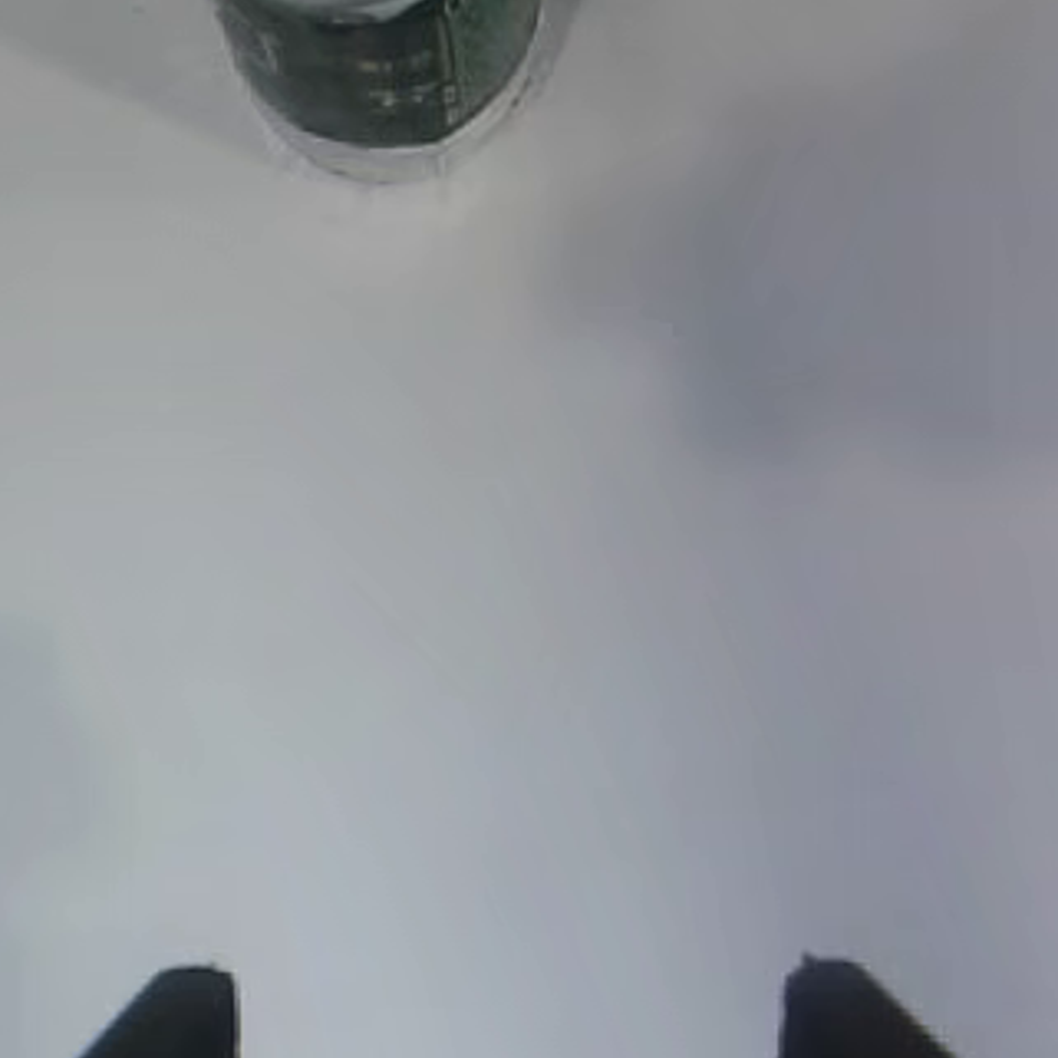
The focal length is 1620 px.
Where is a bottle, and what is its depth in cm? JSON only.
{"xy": [377, 31], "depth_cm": 25.3}
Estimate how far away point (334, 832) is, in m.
0.317
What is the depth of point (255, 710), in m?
0.320
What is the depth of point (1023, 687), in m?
0.311
